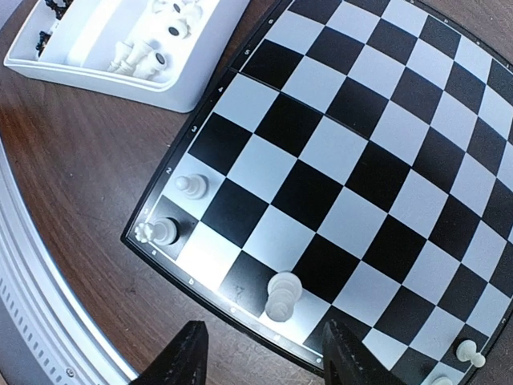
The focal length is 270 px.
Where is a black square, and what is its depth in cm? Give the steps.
Pixel: (307, 194)
Edges: (285, 182), (329, 209)
Apparent size = √((329 - 285)² + (209 - 182)²) = 52 px
Actual size ≈ 3.0 cm
Depth = focal length · actual size / apparent size = 270 · 3.0 / 52 = 15.6 cm
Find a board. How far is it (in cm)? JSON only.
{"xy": [349, 140], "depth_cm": 15.5}
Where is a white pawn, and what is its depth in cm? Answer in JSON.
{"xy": [284, 288], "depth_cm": 14.3}
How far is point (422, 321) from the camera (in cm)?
13.7
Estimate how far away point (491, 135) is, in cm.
14.1
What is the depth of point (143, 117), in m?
0.20
